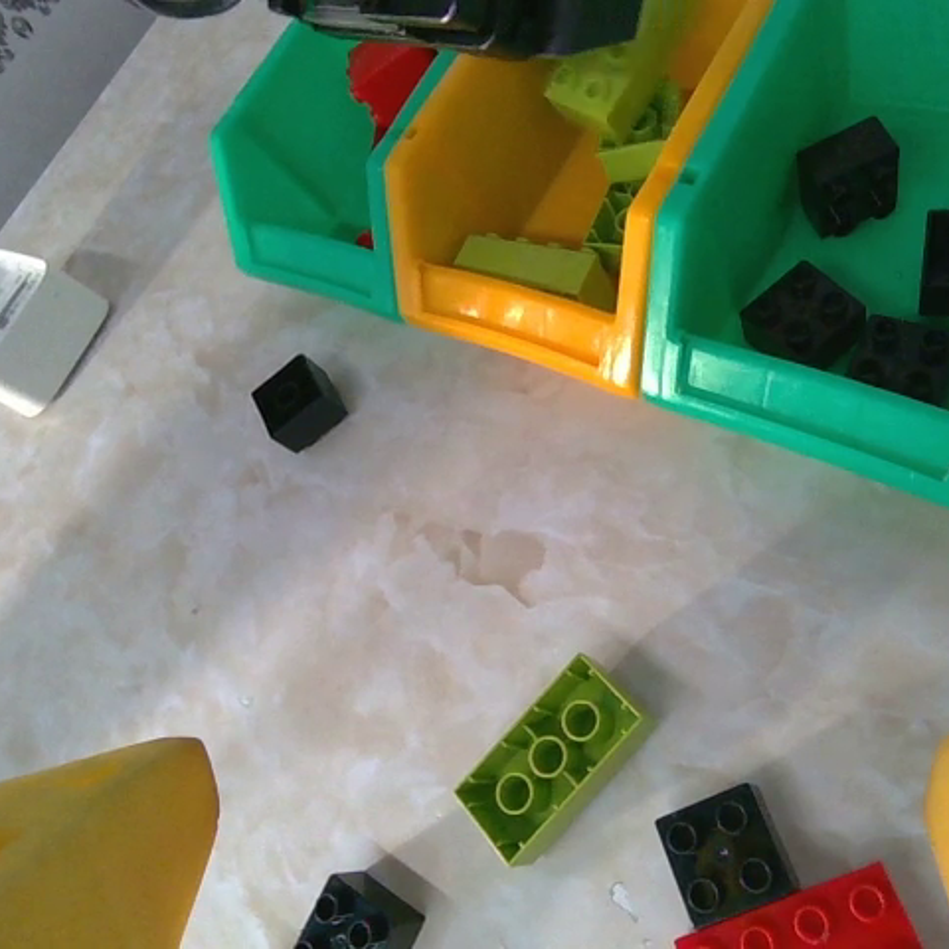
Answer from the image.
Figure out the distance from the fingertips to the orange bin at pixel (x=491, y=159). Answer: ~30.3 cm
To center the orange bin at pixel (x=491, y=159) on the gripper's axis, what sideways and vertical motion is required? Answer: 3.3 cm to the left, then 5.2 cm up
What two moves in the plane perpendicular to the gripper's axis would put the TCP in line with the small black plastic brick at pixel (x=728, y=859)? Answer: 4.7 cm to the right, then 12.5 cm down
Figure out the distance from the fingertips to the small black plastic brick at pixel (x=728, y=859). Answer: ~15.9 cm
